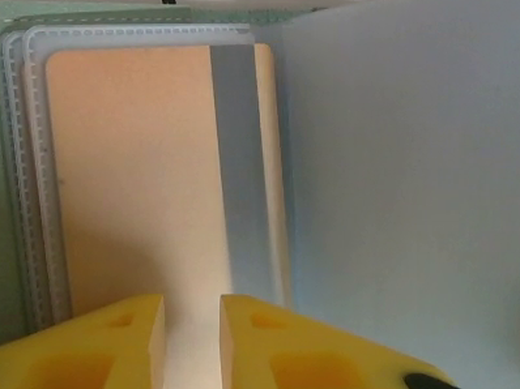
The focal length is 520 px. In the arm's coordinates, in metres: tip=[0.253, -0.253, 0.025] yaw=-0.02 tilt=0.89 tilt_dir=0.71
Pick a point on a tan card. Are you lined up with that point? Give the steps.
Tan card: pixel (135, 179)
Where the gripper would land if it went straight down: (164, 309)
Gap right in the picture ≈ -0.008 m
Gap up in the picture ≈ 0.025 m
Picture right, in the arm's axes = (cos(yaw), sin(yaw)) = (cos(-0.02), sin(-0.02)) = (1.000, -0.020)
Picture up, in the arm's axes = (-sin(yaw), cos(yaw)) = (0.020, 1.000)
Move = gap right × picture right + gap up × picture up = -0.008 × (1.000, -0.020) + 0.025 × (0.020, 1.000) = (-0.007, 0.025) m
New position = tip + move = (0.253, -0.253) + (-0.007, 0.025) = (0.246, -0.228) m
Distance to move = √((-0.007)² + 0.025²) = 0.026 m
Lined up (within 0.02 m)? 0.026 ≥ 0.02, so no
